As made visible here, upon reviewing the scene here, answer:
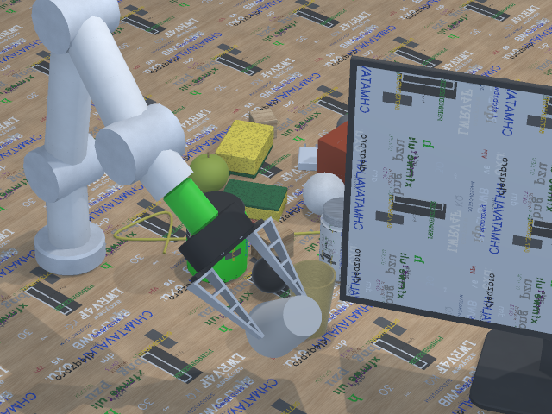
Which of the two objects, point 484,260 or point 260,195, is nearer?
point 484,260

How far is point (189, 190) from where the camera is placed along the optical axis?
2089 mm

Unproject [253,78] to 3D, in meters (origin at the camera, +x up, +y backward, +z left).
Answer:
(0.225, -2.872, 0.040)

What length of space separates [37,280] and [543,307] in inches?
28.97

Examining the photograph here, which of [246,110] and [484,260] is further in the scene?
[246,110]

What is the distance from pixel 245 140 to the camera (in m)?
2.636

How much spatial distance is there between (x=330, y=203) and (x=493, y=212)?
335mm

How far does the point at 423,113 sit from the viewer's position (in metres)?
2.040

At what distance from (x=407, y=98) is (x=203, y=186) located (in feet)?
1.949

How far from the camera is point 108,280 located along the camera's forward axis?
239.1 cm

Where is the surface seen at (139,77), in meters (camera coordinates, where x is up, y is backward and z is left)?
(0.226, -2.869, 0.238)

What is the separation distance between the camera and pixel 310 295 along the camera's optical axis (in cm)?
223.5

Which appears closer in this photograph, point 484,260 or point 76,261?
point 484,260

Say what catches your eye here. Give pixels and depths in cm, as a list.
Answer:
- sponge (259, 198): 252.0 cm

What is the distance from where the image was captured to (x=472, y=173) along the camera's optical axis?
81.46 inches

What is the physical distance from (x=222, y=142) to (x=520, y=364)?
25.81 inches

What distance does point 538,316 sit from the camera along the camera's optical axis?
2162 mm

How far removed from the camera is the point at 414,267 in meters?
2.176
